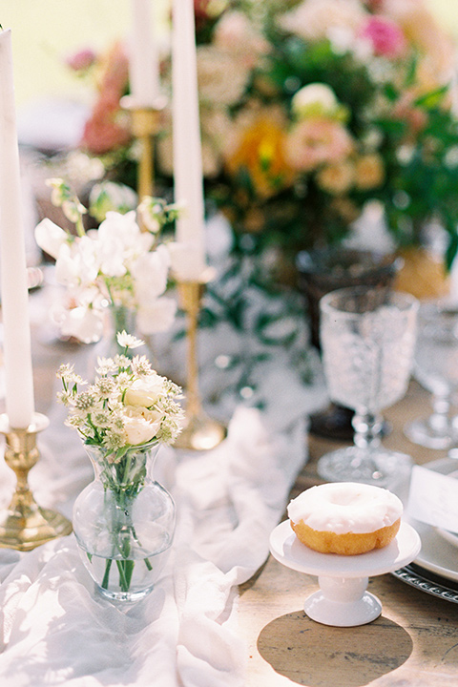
For the clear glass vase at (123,523), the width is 6.8 cm.
The physical length of the glass stemware at (365,375) comes to roughly 16.4 cm.
The real width of the glass stemware at (365,375) is roughly 7.2 cm.
The distance from the camera to the candlestick on table at (195,411) is 114.7 cm.
